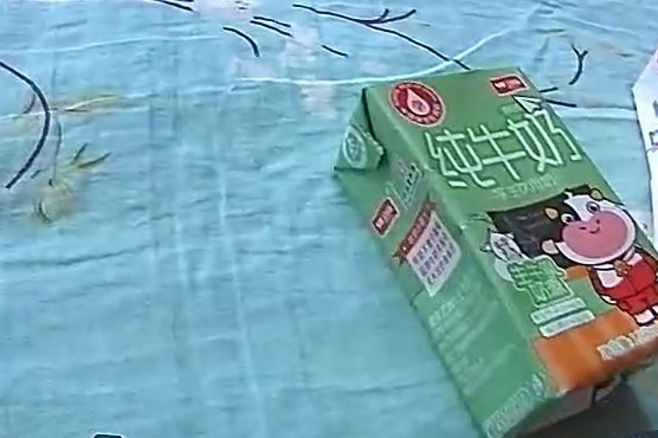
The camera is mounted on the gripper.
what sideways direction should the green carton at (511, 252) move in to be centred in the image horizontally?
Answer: left
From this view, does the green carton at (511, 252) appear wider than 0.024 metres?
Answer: yes
